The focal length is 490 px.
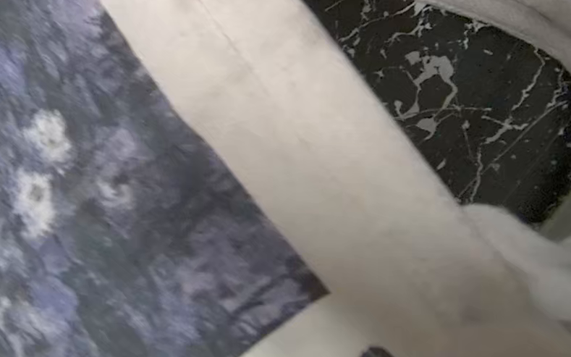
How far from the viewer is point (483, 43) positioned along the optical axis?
284mm

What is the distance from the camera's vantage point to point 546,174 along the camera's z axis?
287 millimetres

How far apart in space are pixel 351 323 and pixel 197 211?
2.16 inches

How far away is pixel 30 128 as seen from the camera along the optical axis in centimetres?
15.0

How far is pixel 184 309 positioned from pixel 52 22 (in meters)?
0.10

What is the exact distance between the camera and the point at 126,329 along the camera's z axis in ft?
0.54

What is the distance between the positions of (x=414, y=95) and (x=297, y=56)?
0.15 metres

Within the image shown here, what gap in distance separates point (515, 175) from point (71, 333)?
0.23m

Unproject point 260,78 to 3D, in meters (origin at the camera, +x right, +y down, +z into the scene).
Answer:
(-0.008, -0.028, 0.144)

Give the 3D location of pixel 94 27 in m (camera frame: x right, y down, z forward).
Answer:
(-0.061, -0.045, 0.143)

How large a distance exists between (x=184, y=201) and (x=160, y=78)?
0.04m

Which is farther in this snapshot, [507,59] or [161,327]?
[507,59]

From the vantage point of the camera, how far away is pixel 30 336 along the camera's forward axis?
16.5cm

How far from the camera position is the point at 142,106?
0.490 ft

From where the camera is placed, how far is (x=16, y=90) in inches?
5.81

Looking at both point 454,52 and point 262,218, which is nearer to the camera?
point 262,218

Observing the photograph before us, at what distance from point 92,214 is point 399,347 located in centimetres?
10.1

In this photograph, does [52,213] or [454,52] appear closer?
[52,213]

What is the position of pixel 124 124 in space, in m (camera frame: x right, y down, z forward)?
(-0.052, -0.016, 0.151)

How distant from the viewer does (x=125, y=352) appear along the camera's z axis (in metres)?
0.17

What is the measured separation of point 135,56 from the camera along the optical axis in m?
0.14
